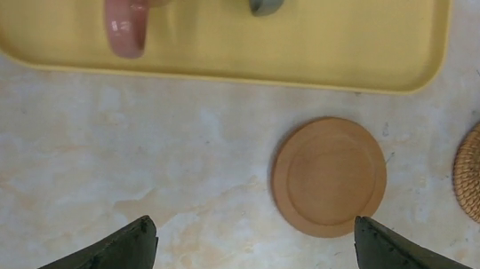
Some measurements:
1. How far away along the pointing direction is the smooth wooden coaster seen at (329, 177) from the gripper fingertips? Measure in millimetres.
87
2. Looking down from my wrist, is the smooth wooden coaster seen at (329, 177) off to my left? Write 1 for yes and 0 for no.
0
